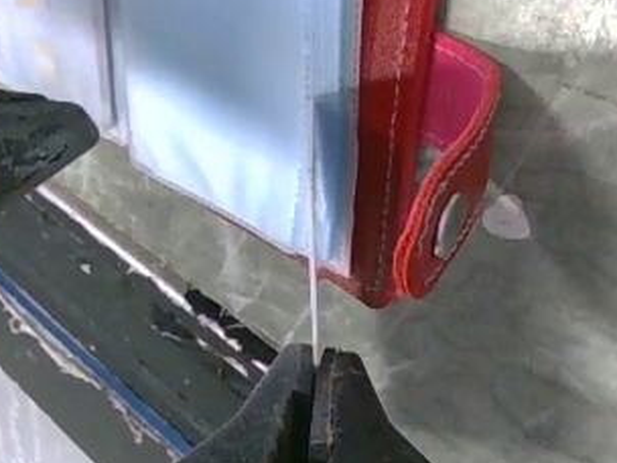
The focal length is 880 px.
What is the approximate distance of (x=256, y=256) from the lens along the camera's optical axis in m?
0.221

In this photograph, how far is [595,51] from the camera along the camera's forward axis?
132 mm

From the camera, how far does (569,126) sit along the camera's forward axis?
14.1cm

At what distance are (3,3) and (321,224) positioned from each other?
0.384 feet

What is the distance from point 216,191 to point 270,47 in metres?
0.046

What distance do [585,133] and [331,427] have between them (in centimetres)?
6.9

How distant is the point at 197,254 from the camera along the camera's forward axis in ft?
0.788

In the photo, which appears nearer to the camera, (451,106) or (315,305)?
(451,106)

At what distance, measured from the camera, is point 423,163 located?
0.540 ft

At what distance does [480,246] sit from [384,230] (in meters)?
0.020

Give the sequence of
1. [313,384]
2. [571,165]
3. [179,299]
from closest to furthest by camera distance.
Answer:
[313,384], [571,165], [179,299]

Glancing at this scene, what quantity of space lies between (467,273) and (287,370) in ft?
0.186

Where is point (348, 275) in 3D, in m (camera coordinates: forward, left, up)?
(0.186, -0.009, -0.009)

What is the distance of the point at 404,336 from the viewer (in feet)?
0.626

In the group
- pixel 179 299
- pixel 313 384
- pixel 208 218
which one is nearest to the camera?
pixel 313 384

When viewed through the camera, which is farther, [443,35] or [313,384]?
[443,35]

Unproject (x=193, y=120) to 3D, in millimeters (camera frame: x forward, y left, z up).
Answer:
(199, 25, 25)

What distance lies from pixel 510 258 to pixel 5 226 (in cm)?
22.6

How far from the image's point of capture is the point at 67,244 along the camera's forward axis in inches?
11.75

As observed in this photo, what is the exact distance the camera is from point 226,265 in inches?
9.12

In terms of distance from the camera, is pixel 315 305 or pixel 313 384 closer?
pixel 313 384

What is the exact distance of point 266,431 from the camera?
0.100 meters

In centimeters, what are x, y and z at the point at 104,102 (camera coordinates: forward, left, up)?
(22.2, 5.0, 3.2)
